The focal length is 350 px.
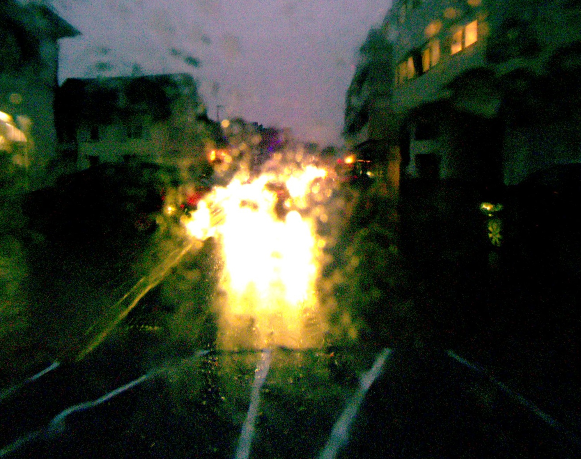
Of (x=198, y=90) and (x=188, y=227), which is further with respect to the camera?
(x=198, y=90)

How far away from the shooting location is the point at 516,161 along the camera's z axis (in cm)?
1093

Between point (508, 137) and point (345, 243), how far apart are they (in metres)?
6.91

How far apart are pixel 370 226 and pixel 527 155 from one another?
4986 millimetres

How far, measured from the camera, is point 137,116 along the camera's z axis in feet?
87.1

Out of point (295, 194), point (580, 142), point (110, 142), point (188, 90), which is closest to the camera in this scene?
point (580, 142)

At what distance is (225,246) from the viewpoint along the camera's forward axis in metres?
7.94

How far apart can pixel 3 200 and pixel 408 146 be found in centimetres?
1876

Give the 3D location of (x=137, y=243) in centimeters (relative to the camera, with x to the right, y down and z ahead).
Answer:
(-353, 32, 807)

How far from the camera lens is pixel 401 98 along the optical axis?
16.8 metres

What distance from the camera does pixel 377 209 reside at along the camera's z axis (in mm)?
14799

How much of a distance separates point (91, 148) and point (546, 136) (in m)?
29.8

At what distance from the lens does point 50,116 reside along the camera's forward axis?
13067mm

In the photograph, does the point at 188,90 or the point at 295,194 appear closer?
the point at 295,194

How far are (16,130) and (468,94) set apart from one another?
625 inches

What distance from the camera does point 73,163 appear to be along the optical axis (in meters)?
28.2

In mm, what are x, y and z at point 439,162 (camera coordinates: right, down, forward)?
(6559, -3049, 16032)

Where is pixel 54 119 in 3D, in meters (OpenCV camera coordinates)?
(-9.63, -4.40, 13.26)

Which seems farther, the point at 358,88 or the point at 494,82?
the point at 358,88

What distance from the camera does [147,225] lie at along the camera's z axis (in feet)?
26.9

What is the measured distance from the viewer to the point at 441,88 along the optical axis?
42.9 feet

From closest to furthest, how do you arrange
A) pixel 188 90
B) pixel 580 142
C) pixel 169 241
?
pixel 169 241
pixel 580 142
pixel 188 90

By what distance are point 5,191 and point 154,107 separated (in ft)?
58.1
